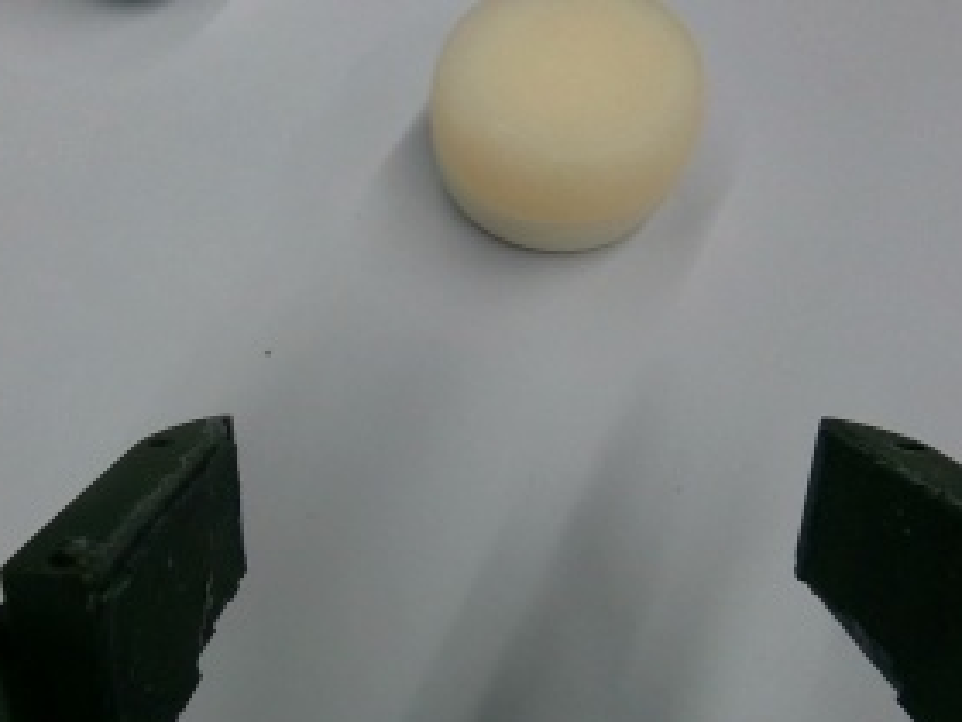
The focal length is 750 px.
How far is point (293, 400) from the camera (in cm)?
18.3
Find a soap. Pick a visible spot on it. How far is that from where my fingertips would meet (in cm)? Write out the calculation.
Where the fingertips would meet: pixel (520, 462), depth: about 11.4 cm
Soap: pixel (565, 115), depth: about 16.9 cm
Forward = object depth - fingertip depth = 16.9 - 11.4 = 5.5 cm
Right of the fingertips: about 1.5 cm
Down from the fingertips: about -7.5 cm
Straight-line distance = sqrt(forward^2 + right^2 + down^2) = sqrt(5.5^2 + 1.5^2 + (-7.5)^2) = 9.4 cm
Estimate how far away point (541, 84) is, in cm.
17.3
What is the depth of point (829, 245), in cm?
19.7
